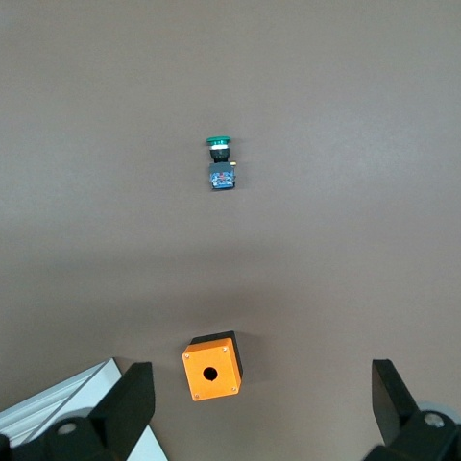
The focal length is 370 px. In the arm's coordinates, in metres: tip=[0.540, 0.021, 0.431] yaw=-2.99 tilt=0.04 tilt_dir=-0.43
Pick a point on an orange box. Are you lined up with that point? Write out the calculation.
Orange box: pixel (211, 360)
Where the gripper would land: (288, 244)
Offset right in the image ≈ -0.116 m
Offset up in the image ≈ -0.168 m
Image right, in the arm's axes = (cos(yaw), sin(yaw)) = (cos(-2.99), sin(-2.99)) = (-0.989, -0.151)
Image up, in the arm's axes = (-sin(yaw), cos(yaw)) = (0.151, -0.989)
Move = offset right · image right + offset up · image up = -0.116 · (-0.989, -0.151) + (-0.168) · (0.151, -0.989) = (0.089, 0.184) m
Target = tip + move = (0.540, 0.021) + (0.089, 0.184) = (0.629, 0.205) m
Distance to move = √(0.089² + 0.184²) = 0.204 m
Lined up (within 0.02 m)? 0.204 ≥ 0.02, so no
